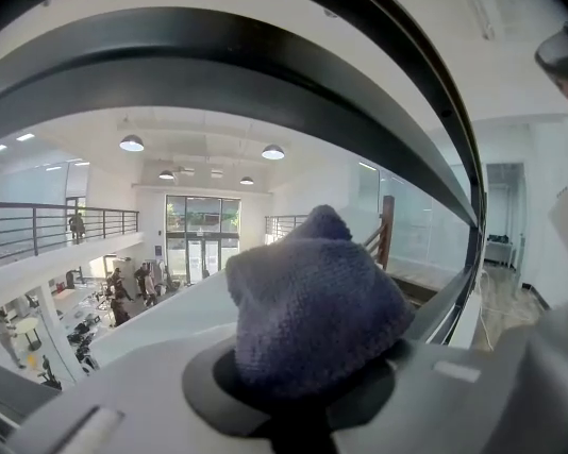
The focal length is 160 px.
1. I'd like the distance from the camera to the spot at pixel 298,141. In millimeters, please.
3933 mm
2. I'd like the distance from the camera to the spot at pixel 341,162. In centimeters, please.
265.8 cm
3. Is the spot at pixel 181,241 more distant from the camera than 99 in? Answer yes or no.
yes
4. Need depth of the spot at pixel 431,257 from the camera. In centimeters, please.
220.6 cm
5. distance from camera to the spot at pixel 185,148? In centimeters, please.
384.8 cm
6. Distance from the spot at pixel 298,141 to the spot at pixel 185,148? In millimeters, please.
3031 mm
